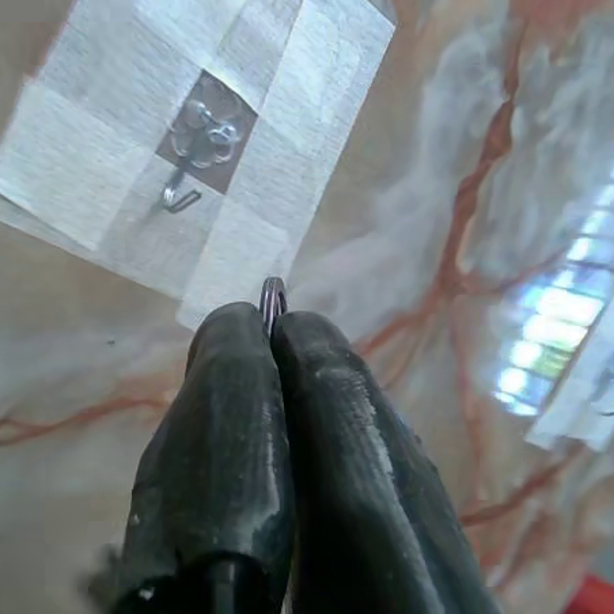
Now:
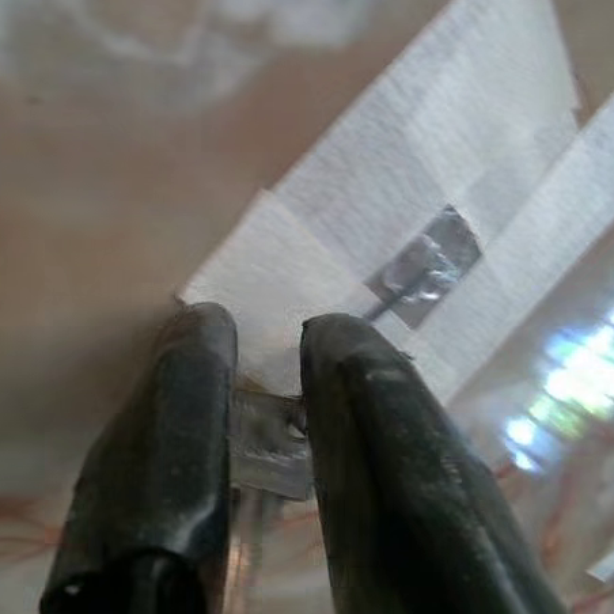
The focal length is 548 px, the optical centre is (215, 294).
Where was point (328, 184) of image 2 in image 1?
[83, 65]
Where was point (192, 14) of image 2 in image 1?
out of view
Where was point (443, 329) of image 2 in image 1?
[253, 189]
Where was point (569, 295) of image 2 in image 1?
[367, 146]
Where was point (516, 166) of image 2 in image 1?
[256, 30]
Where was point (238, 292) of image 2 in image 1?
[37, 172]
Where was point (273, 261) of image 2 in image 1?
[59, 140]
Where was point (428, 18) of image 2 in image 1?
out of view
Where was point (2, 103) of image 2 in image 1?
out of view
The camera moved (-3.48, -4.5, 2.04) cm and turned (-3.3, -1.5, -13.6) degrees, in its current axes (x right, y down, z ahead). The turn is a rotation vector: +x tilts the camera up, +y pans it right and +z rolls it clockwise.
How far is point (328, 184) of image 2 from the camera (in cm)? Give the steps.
Same point in image 1: (83, 65)
Lens distortion: small
Without the rotation = (83, 65) rotated by (3.3, 1.5, 13.6) degrees = (157, 5)
Parallax in y = 5 − 184 = -179 px
Pixels from centre = 5 − 294 = -289 px
Depth = (focal length × move down − pixels from centre × move ahead) / parallax = (548 × (-4.5) − (-289) × 2.04) / (-179) = (-2466 − (-589.56)) / (-179) = -1876.44 / (-179) = 10.5 cm
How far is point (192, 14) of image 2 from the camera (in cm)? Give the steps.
Same point in image 1: out of view, so can't triangulate
Depth by eye ≈ 8.1 cm
